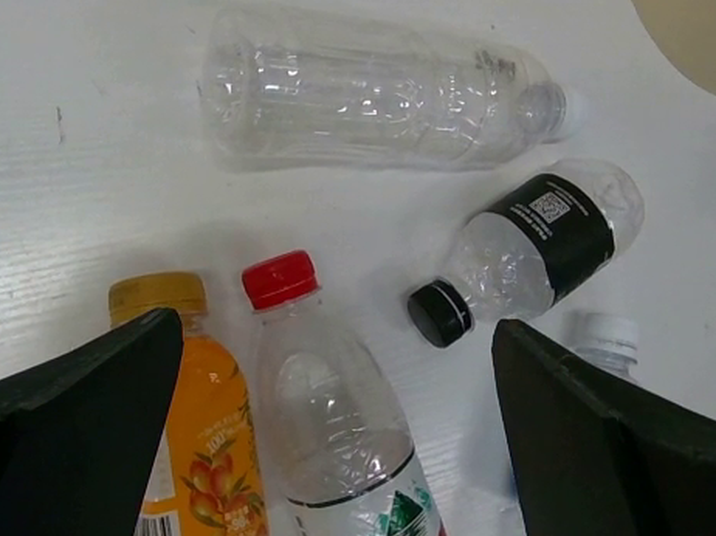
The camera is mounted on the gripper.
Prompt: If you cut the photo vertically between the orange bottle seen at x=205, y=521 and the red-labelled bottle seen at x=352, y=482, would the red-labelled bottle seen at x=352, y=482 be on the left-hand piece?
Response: No.

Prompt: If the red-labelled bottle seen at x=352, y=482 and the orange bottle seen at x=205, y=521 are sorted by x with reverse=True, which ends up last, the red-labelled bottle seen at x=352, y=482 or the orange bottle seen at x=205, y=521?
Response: The orange bottle.

